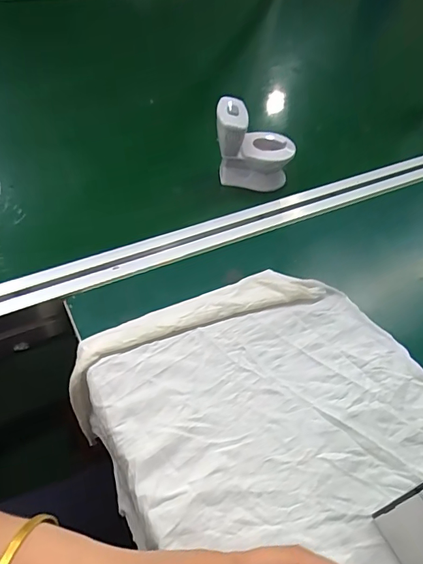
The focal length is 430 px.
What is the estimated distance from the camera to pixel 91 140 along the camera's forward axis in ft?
2.907

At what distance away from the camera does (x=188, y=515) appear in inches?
12.30

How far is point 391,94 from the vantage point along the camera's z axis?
5.808ft

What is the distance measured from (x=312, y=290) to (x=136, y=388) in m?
0.204

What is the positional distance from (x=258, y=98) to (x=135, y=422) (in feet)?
5.072

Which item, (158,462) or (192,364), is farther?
(192,364)

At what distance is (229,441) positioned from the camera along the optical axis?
35.1cm

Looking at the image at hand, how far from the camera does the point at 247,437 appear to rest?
0.355 m

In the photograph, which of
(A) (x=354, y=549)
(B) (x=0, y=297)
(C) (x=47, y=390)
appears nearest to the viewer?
(A) (x=354, y=549)

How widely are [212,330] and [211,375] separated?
4.8cm

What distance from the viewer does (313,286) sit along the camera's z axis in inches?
17.88

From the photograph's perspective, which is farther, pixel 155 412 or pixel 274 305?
pixel 274 305

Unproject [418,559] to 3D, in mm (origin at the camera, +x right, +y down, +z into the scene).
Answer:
(144, 193, 302)

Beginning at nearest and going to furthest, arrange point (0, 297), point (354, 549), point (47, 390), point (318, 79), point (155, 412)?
point (354, 549) → point (155, 412) → point (0, 297) → point (47, 390) → point (318, 79)

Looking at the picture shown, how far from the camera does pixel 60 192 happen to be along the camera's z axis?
102.3cm

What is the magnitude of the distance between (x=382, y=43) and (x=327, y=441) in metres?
1.681

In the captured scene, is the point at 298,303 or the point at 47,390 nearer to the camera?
the point at 298,303

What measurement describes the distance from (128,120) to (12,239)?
51.0cm

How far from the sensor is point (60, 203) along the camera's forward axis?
1050 mm

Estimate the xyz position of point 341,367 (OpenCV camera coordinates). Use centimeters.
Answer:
(12.1, 8.0, 40.4)

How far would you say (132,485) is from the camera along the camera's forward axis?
0.330 meters

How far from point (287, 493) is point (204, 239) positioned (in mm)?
279

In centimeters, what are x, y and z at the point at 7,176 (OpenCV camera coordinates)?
(-46.8, -24.2, 99.2)
